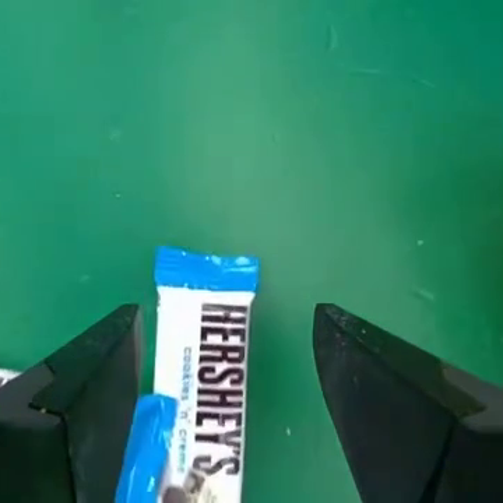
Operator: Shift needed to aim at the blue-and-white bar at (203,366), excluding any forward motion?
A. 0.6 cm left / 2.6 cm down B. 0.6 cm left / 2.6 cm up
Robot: A
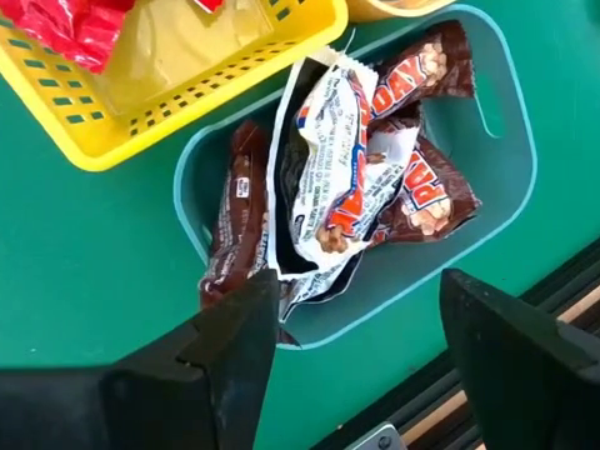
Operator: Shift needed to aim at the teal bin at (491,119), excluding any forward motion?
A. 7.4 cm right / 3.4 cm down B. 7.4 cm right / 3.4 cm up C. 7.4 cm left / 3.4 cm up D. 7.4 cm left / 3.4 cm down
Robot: B
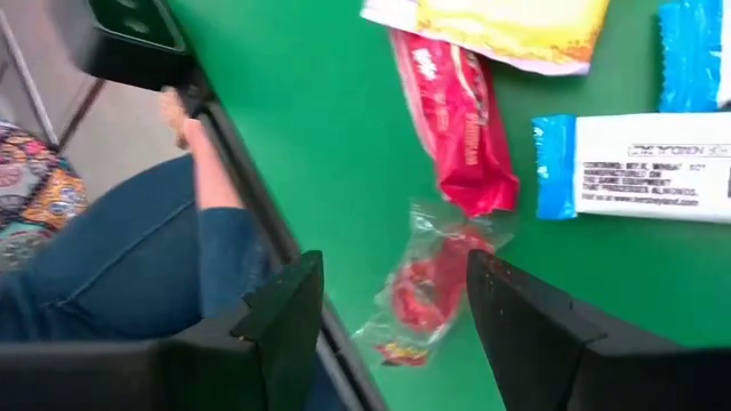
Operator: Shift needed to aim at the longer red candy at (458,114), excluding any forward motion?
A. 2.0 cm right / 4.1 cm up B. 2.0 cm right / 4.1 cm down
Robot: A
